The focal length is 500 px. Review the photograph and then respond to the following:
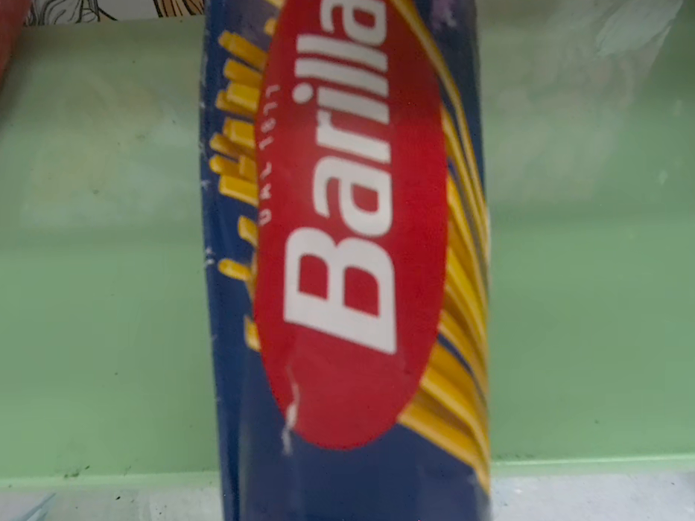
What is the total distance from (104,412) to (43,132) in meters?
0.12

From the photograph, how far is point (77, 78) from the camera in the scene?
220 millimetres

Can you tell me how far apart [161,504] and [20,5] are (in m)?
0.22

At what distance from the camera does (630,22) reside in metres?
0.21

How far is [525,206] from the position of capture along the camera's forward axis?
0.16m

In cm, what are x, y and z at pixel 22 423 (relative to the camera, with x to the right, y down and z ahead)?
(-8.8, 4.2, 13.8)

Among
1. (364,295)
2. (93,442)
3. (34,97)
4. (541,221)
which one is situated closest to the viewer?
(364,295)

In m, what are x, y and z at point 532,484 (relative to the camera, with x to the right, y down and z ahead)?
(0.088, 0.100, 0.235)

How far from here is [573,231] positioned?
157mm

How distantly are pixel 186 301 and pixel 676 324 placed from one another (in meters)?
0.14

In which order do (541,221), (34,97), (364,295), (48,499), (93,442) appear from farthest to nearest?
(48,499), (34,97), (541,221), (93,442), (364,295)

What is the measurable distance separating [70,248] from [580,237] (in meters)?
0.17

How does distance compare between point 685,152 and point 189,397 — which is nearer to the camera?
point 189,397

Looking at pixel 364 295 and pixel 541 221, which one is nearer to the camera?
pixel 364 295

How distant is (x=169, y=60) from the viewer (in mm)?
221

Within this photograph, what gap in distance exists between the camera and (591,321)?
0.460 feet

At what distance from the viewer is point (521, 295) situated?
0.15 metres

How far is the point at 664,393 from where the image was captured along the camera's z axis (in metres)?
0.13

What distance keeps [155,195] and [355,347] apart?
137mm

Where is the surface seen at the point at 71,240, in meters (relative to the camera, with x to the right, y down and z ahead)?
(-0.092, -0.006, 0.172)

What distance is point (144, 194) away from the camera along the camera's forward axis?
0.18 meters

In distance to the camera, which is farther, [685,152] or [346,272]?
[685,152]

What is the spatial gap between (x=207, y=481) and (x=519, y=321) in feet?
0.31
